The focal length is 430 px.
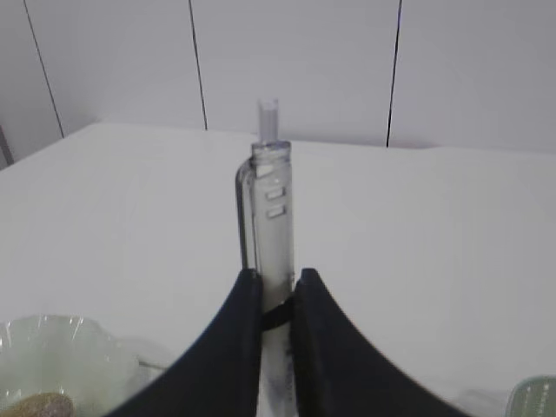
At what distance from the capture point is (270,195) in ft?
0.35

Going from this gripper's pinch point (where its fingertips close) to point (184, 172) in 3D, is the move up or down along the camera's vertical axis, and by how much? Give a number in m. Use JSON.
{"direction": "up", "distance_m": 0.061}

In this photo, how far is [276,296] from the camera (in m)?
0.12

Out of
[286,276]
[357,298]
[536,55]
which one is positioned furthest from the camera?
[536,55]

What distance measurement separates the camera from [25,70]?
1069mm

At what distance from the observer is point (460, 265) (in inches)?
20.50

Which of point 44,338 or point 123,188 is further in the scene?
point 123,188

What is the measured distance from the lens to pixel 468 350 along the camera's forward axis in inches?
16.02

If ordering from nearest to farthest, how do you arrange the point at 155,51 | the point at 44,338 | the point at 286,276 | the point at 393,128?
the point at 286,276, the point at 44,338, the point at 393,128, the point at 155,51

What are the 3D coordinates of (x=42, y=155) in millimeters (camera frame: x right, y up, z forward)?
(-495, 76, 897)

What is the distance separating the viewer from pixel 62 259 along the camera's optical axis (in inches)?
22.43

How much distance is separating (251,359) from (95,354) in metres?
0.35

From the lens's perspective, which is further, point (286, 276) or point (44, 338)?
point (44, 338)

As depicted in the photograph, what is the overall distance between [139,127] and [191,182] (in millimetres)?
353

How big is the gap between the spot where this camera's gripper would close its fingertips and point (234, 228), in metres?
0.50

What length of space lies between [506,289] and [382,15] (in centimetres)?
51.3

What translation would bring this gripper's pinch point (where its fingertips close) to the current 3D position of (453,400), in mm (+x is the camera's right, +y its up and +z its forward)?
(148, -150, 241)

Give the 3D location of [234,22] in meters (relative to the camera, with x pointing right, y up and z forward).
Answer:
(-0.090, 0.334, 0.845)

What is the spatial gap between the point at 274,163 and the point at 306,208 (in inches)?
21.90

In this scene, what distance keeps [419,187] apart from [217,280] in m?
0.38

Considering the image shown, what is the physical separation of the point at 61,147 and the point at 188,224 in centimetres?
47.9

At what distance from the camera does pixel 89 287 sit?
1.697 feet

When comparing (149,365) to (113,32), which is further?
(113,32)

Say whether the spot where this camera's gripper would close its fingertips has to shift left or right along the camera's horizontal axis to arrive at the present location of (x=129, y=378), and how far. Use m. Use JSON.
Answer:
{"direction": "left", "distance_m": 0.119}

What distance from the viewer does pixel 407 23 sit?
75.6 cm

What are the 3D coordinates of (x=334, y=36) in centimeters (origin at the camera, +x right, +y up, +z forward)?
(10.2, 29.1, 80.2)

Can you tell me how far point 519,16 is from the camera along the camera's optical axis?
2.307ft
